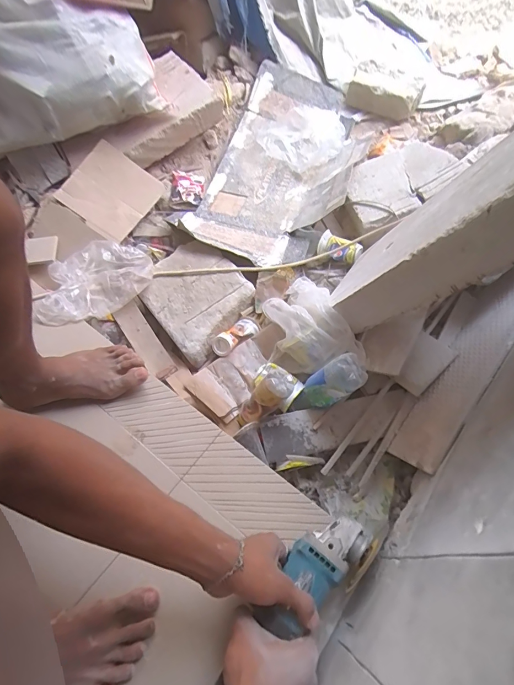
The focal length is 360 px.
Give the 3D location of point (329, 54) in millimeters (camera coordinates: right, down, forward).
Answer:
(220, -874, 1099)

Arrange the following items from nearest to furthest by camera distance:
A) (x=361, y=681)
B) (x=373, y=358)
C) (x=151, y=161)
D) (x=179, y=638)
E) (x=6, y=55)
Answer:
(x=361, y=681) → (x=179, y=638) → (x=373, y=358) → (x=6, y=55) → (x=151, y=161)

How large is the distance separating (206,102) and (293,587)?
957 mm

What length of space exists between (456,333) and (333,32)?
108.1 cm

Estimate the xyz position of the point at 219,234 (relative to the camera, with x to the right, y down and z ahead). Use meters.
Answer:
(-0.088, -0.252, 0.848)

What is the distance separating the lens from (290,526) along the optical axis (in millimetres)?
542

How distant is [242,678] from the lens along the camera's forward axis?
0.363 m

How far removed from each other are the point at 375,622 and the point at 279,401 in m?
0.313

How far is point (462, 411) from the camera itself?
1.735 ft

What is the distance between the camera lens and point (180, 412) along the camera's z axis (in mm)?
634

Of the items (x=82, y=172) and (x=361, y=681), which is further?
(x=82, y=172)

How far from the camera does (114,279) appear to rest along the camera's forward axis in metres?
0.770

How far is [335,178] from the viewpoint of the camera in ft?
2.772

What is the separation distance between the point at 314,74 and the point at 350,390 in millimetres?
1016

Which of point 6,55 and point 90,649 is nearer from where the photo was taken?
point 90,649

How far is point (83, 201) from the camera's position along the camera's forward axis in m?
0.863

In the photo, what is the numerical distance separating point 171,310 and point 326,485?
449mm

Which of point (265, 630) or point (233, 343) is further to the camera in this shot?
point (233, 343)

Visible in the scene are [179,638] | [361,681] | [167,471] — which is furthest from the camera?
[167,471]

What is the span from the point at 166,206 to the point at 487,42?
1483 millimetres

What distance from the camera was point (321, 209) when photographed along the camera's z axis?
32.06 inches

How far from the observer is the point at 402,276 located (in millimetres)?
478

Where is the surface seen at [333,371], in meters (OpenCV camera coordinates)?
(0.125, 0.047, 0.591)
